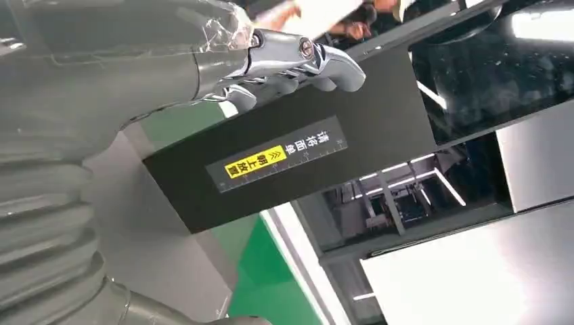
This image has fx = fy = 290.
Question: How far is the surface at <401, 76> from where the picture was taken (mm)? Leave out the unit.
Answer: 347

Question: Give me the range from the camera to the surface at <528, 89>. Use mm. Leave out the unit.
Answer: 338

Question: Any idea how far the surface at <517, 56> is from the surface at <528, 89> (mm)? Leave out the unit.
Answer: 43

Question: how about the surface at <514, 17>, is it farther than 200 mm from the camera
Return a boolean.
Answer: True

